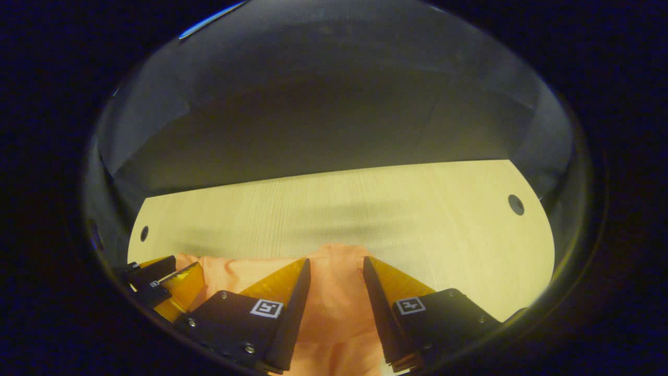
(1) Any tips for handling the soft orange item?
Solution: Pinch a loose fold gently and lift slowly so the fabric doesn't snag or bunch up.
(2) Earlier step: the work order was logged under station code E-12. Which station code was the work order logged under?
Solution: It was logged under station code E-12.
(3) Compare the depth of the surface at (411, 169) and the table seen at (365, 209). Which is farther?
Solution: surface at (411, 169)
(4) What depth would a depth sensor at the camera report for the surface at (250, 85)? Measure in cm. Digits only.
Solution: 14.2
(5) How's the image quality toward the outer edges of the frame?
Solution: Very dark, with heavy fisheye vignetting.
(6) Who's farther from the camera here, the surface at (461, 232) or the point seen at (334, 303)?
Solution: surface at (461, 232)
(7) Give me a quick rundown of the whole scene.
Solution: A fisheye view looks over a pale wood-grain tabletop with a dark round hole near each end and a dark grey area behind it. Orange fabric lies along the near side, around black and amber gripper fingers carrying square printed markers.
